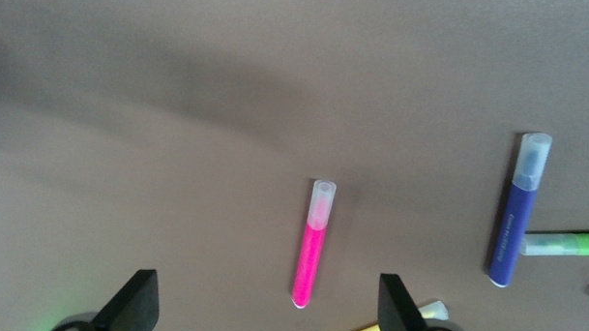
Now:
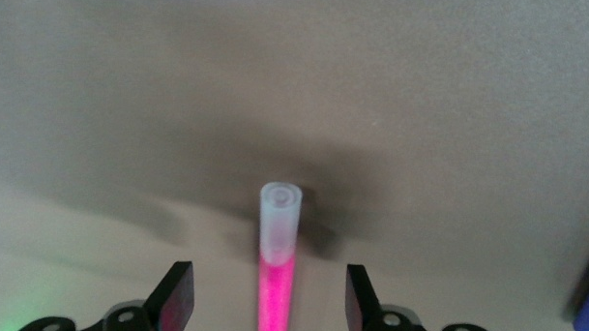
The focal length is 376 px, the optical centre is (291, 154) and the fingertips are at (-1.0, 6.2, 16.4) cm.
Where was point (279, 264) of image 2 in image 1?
[319, 229]
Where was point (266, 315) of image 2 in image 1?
[303, 268]
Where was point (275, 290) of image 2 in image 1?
[313, 248]
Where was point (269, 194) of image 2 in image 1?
[318, 185]
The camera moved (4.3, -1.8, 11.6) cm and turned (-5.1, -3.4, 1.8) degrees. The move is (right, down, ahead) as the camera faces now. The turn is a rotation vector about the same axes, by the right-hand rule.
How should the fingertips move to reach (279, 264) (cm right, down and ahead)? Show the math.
In image 1: (319, 229)
Lens distortion: small
Without the rotation = (319, 229) rotated by (5.1, 3.4, -1.8) degrees = (343, 194)
Disparity in y = 194 - 264 = -70 px
Pixels from centre = 194 - 154 = 40 px
Depth = (focal length · move down - pixels from centre · move ahead) / disparity = (376 · (-1.8) - 40 · 11.6) / (-70) = (-676.8 - 464) / (-70) = -1140.8 / (-70) = 16.3 cm
Right of the camera = (x - centre x) · depth / focal length = (279 - 291) · 16.3 / 376 = -0.5 cm
Down from the camera = (y - centre y) · depth / focal length = (264 - 154) · 16.3 / 376 = 4.8 cm
Offset = (right, down, depth) - fingertips = (-0.5, 4.8, 16.3) - (-1.0, 6.2, 16.4) = (0.5, -1.4, -0.1) cm
Would closing now pinch that exact spot? maybe
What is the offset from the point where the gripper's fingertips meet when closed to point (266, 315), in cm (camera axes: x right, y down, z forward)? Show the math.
In image 1: (303, 268)
Lens distortion: small
Without the rotation = (303, 268) rotated by (5.1, 3.4, -1.8) degrees = (328, 232)
Disparity in y = 232 - 315 = -83 px
Pixels from centre = 232 - 154 = 78 px
Depth = (focal length · move down - pixels from centre · move ahead) / disparity = (376 · (-1.8) - 78 · 11.6) / (-83) = (-676.8 - 904.8) / (-83) = -1581.6 / (-83) = 19.1 cm
Right of the camera = (x - centre x) · depth / focal length = (266 - 291) · 19.1 / 376 = -1.3 cm
Down from the camera = (y - centre y) · depth / focal length = (315 - 154) · 19.1 / 376 = 8.2 cm
Offset = (right, down, depth) - fingertips = (-1.3, 8.2, 19.1) - (-1.0, 6.2, 16.4) = (-0.3, 2.0, 2.7) cm
Would closing now pinch that exact spot? no
